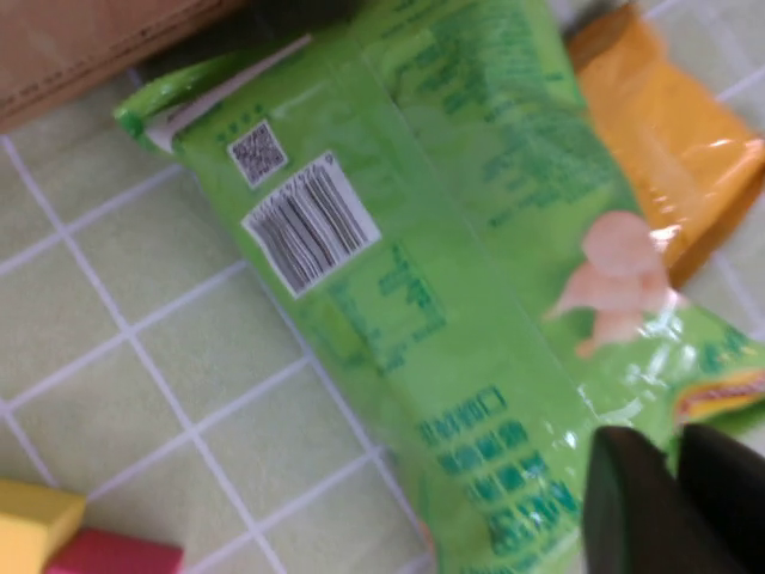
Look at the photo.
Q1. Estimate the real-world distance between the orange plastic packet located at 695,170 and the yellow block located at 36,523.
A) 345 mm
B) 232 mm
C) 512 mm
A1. B) 232 mm

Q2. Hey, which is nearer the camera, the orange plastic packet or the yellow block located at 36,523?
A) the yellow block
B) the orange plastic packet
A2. A) the yellow block

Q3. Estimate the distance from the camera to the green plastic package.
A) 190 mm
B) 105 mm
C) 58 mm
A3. A) 190 mm

